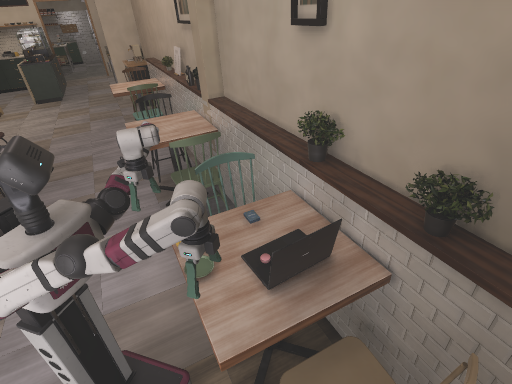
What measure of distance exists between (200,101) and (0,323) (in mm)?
2412

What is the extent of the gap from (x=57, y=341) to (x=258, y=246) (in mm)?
828

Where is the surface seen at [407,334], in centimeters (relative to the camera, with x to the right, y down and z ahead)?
(63.8, 60.0, 125.1)

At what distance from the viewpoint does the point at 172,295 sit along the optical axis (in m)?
2.12

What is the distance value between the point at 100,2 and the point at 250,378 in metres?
7.37

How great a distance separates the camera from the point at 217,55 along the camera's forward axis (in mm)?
2662

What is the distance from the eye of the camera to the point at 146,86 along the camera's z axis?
4010 mm

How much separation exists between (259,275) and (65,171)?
3.79 metres

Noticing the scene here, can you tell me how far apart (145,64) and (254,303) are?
6257mm

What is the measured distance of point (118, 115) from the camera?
237.39 inches

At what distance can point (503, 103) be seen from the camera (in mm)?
849

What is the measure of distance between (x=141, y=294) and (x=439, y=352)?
6.032 feet

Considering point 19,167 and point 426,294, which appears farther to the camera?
point 426,294

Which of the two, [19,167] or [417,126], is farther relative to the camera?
[417,126]

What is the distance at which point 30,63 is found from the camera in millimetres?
6843

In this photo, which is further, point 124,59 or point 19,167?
point 124,59

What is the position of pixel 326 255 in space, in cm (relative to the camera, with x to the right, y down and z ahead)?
(30.4, 27.3, 128.0)

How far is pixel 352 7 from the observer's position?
4.018 ft

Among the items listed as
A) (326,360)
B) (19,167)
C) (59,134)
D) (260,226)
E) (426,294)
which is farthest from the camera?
(59,134)

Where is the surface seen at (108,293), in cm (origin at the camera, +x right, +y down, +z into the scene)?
(-107.8, 74.2, 217.3)

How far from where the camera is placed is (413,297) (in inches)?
45.67

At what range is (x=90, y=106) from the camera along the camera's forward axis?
6770 mm

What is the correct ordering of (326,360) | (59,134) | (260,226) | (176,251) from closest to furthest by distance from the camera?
(326,360), (176,251), (260,226), (59,134)
